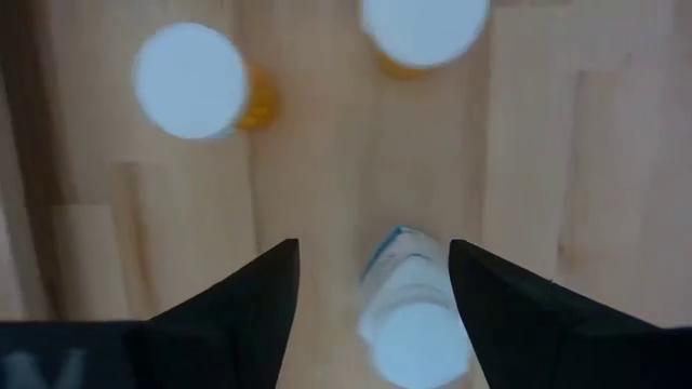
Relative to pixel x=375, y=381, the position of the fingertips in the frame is higher.
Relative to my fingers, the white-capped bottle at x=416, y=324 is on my right.
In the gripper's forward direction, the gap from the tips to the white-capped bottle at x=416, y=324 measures 2 centimeters.
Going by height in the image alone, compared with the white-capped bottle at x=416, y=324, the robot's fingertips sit higher.
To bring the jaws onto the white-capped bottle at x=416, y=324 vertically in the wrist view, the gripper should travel 4 centimeters down.
